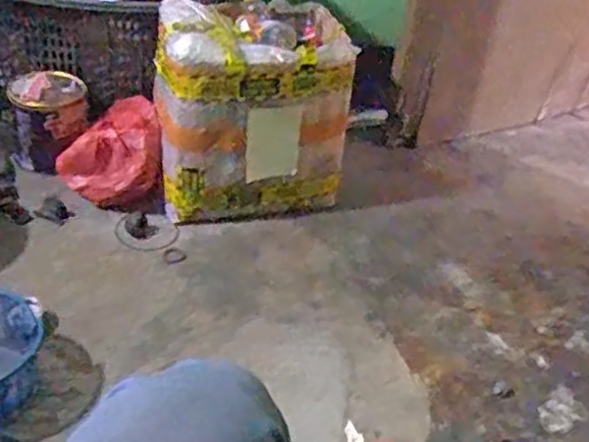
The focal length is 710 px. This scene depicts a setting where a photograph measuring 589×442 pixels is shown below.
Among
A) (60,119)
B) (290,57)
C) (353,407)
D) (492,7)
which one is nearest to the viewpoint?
(353,407)

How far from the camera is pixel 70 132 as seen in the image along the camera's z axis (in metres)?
1.348

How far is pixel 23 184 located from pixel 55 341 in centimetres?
39.4

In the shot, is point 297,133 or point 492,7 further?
point 492,7

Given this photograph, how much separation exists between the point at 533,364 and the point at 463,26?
81.4cm

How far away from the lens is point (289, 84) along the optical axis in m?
1.185

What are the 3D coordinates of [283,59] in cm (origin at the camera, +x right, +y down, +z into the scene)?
(-1.9, -26.8, 116.7)

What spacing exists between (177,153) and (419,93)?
2.177ft

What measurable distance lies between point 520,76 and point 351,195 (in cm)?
60.8

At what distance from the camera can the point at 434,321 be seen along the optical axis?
3.885 feet

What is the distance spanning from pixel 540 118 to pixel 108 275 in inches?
44.68

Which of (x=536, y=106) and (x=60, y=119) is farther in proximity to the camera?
(x=536, y=106)

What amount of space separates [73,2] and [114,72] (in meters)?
0.159

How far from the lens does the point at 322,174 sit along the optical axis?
1327mm

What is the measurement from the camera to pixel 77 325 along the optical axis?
109.1cm

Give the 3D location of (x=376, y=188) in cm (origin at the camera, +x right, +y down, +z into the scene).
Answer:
(16.7, -6.8, 145.4)

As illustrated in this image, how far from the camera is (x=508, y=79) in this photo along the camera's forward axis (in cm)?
171.0

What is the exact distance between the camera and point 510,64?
1700 millimetres

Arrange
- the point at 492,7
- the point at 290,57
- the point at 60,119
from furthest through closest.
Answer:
the point at 492,7
the point at 60,119
the point at 290,57

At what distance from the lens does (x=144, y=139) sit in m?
1.254

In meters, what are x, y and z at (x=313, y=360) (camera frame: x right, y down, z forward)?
(0.029, 0.212, 1.097)

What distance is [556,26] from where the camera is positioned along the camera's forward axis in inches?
66.25

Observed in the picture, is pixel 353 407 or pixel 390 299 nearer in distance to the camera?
pixel 353 407
